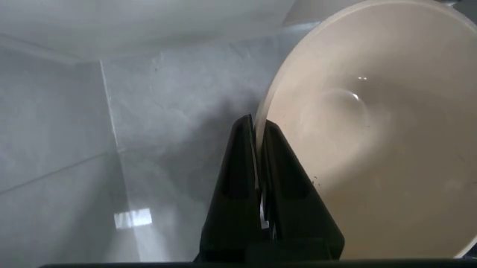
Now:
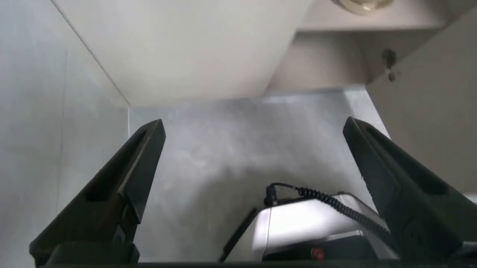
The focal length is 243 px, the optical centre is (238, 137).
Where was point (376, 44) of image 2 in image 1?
out of view
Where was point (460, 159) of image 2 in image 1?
out of view
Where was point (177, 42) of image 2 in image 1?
out of view
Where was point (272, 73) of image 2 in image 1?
[281, 11]
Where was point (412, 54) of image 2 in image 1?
out of view
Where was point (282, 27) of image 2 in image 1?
out of view
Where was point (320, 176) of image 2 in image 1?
hidden
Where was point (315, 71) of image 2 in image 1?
out of view
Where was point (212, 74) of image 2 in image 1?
[174, 26]
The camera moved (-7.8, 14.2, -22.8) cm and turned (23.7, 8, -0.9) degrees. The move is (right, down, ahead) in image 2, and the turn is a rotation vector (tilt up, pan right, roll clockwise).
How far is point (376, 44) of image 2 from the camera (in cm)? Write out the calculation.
In image 1: out of view, so can't triangulate
Depth ~ 79.4 cm
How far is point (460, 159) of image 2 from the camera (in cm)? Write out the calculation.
In image 1: out of view, so can't triangulate
Depth ~ 61.3 cm
